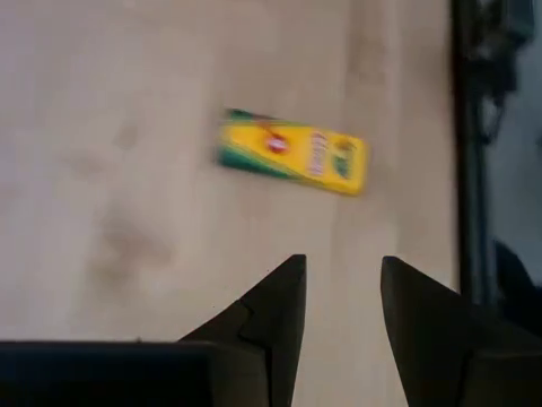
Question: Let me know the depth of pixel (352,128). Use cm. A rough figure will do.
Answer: ~27 cm.

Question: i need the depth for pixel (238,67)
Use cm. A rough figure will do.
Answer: ~27 cm.

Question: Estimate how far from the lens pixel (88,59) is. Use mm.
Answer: ~255 mm.

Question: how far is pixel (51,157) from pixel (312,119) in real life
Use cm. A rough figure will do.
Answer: ~17 cm.

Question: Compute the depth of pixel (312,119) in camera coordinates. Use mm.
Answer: ~269 mm.

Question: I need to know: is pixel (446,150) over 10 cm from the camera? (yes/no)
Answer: Yes.

